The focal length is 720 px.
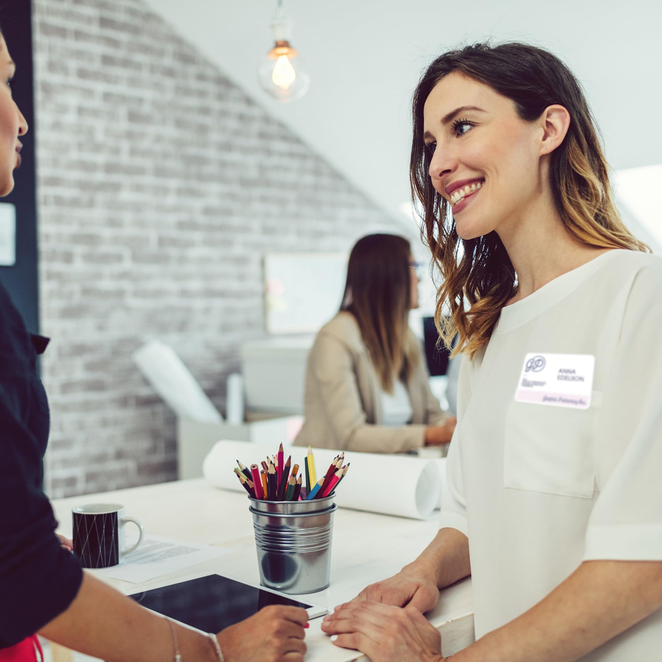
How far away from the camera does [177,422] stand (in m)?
4.30

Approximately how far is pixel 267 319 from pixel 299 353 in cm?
68

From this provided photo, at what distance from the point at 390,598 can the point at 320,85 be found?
3.87 meters

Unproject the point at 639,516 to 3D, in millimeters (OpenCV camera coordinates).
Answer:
(351, 211, 824)

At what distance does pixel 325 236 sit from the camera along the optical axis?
16.6 feet

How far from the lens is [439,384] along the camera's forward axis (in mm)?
4254

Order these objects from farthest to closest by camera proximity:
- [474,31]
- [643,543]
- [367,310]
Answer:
[474,31]
[367,310]
[643,543]

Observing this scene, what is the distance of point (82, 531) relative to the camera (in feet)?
3.96

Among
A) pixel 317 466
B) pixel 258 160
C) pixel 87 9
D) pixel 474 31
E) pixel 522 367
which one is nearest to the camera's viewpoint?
pixel 522 367

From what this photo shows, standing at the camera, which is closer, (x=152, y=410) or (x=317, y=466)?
(x=317, y=466)

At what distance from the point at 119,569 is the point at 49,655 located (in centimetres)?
16

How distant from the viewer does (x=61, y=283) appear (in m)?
3.88

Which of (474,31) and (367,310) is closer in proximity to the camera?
(367,310)

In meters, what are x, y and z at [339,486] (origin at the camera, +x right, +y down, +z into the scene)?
(0.02, 0.34, 1.57)

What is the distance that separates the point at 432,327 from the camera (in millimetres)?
4145

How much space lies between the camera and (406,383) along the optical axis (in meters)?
2.71

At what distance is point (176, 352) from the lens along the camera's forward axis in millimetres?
4316

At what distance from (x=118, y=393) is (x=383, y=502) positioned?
9.43 ft

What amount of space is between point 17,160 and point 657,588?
2.93ft

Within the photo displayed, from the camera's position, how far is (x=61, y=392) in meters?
3.86

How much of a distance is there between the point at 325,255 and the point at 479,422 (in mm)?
4011

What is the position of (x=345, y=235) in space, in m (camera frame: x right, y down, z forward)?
(0.10, -0.68, 5.18)

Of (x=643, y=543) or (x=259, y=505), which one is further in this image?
(x=259, y=505)
